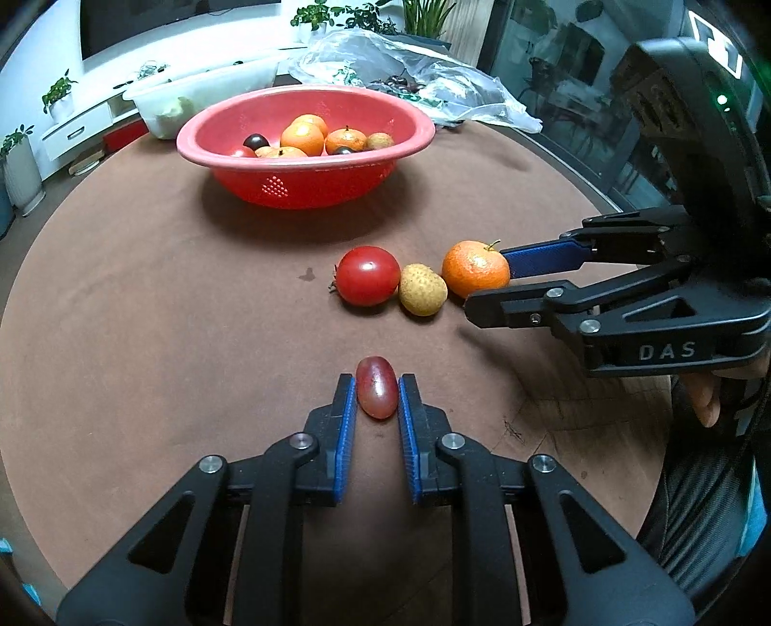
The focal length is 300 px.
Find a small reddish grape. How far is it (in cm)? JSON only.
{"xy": [376, 394], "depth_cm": 11.7}
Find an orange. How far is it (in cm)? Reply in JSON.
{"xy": [475, 268], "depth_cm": 14.8}
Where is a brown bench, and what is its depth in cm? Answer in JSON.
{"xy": [145, 313], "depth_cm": 13.6}
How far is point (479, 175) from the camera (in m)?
0.27
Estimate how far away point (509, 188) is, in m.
0.27
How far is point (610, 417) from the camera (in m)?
0.13
